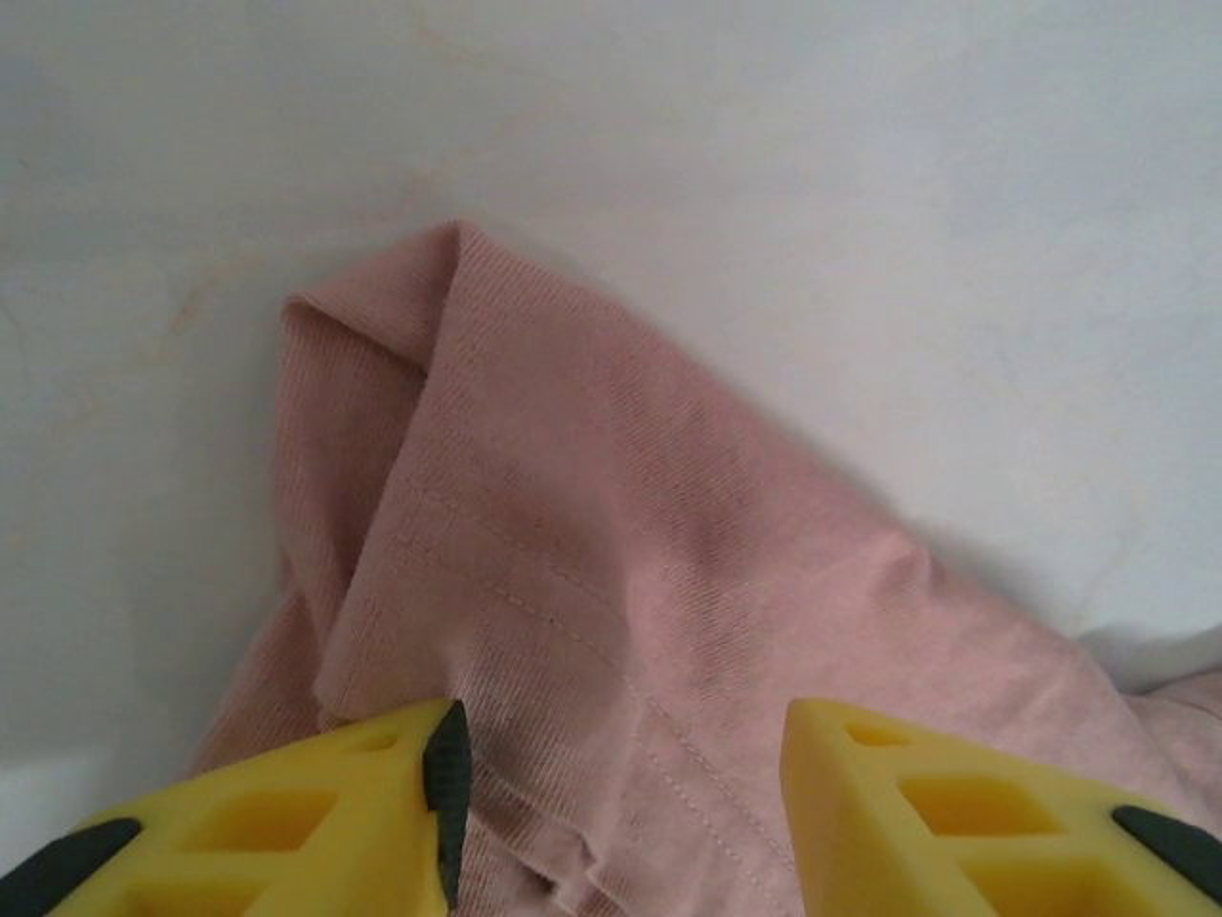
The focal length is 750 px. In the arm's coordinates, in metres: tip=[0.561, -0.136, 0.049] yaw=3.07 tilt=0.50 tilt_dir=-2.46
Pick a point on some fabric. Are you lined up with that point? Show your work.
Fabric: pixel (541, 526)
Spot straight below the gripper: (605, 714)
Offset right in the image: about -0.007 m
Offset up in the image: about 0.025 m
Image right, in the arm's axes = (cos(yaw), sin(yaw)) = (cos(3.07), sin(3.07)) = (-0.997, 0.072)
Image up, in the arm's axes = (-sin(yaw), cos(yaw)) = (-0.072, -0.997)
Move = offset right * image right + offset up * image up = -0.007 * (-0.997, 0.072) + 0.025 * (-0.072, -0.997) = (0.005, -0.025) m
Target = tip + move = (0.561, -0.136) + (0.005, -0.025) = (0.566, -0.161) m
Distance to move = sqrt(0.005^2 + (-0.025)^2) = 0.025 m
Lined up (within 0.02 m)? 0.025 >= 0.02, so no
